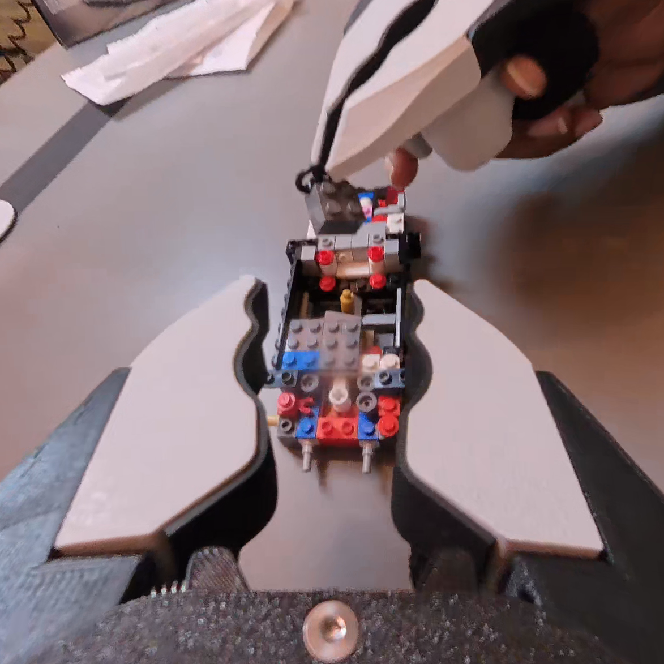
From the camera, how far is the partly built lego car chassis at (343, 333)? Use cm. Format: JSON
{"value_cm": 18.7}
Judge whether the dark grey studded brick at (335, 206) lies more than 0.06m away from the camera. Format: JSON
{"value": true}
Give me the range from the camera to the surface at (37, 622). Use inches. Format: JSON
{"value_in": 2.1}
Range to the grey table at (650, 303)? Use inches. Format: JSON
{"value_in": 7.5}
